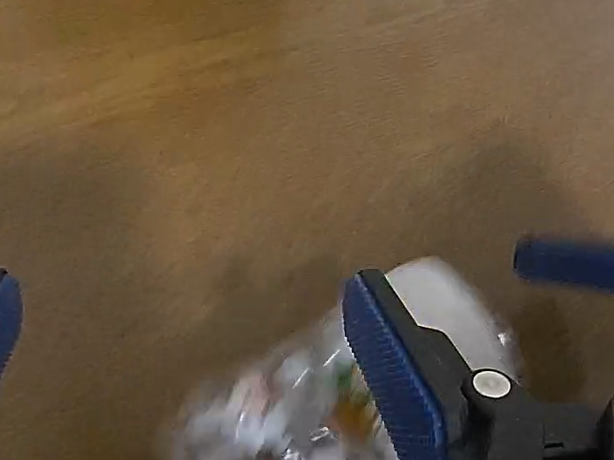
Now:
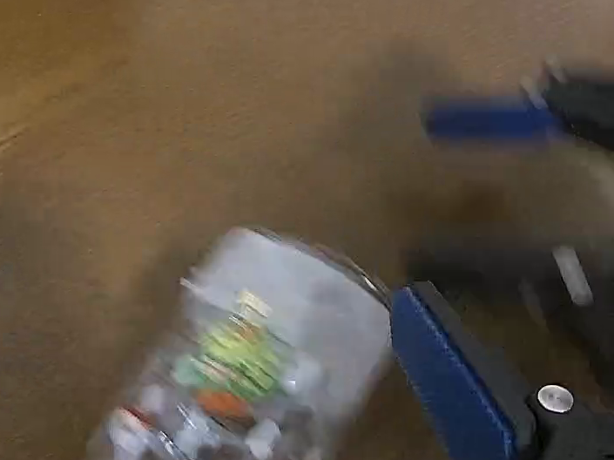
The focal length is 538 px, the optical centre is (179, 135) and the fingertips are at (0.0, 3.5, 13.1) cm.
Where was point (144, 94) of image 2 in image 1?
[270, 94]
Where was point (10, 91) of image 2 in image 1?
[149, 53]
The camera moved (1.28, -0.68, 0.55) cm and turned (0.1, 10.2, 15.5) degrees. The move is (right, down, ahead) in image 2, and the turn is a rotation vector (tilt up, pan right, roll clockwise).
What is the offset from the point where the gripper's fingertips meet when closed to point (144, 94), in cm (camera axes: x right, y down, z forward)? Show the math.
Match in image 1: (270, 94)
Lens distortion: too large to triangulate
Depth by eye: about 25.5 cm
Right of the camera = (x - centre x) * depth / focal length = (144 - 179) * 25.5 / 538 = -1.7 cm
Down from the camera = (y - centre y) * depth / focal length = (94 - 135) * 25.5 / 538 = -1.9 cm
Offset = (right, down, depth) - fingertips = (-1.7, -1.9, 25.5) - (0.0, 3.5, 13.1) = (-1.7, -5.4, 12.4) cm
Between the fingers? no
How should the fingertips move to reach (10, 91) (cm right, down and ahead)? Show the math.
Match in image 1: (149, 53)
Lens distortion: too large to triangulate
Depth by eye: about 25.7 cm
Right of the camera: about -8.4 cm
Down from the camera: about -2.2 cm
Offset = (right, down, depth) - fingertips = (-8.4, -2.2, 25.7) - (0.0, 3.5, 13.1) = (-8.4, -5.7, 12.6) cm
Between the fingers? no
